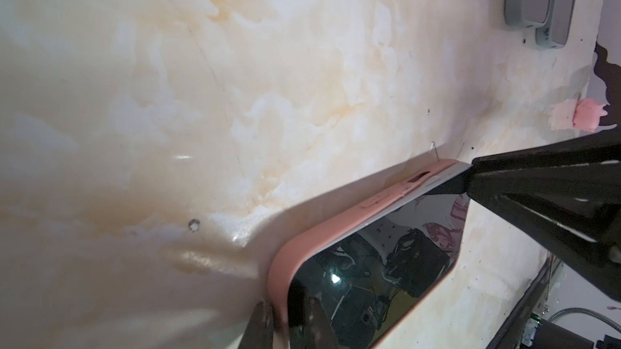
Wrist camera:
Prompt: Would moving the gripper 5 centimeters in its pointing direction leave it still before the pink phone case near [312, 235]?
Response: nope

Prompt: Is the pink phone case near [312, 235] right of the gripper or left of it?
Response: right

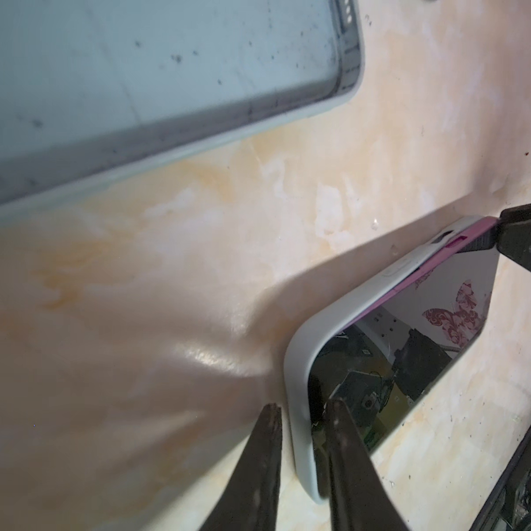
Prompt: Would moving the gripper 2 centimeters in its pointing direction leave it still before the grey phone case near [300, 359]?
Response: nope

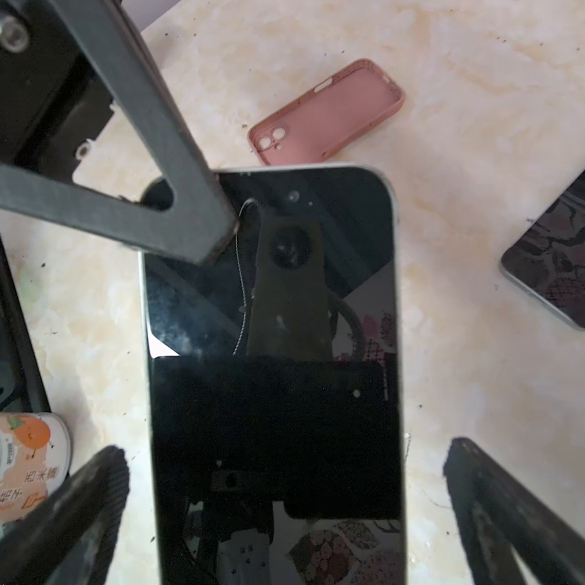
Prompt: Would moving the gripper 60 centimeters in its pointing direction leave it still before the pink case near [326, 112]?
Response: nope

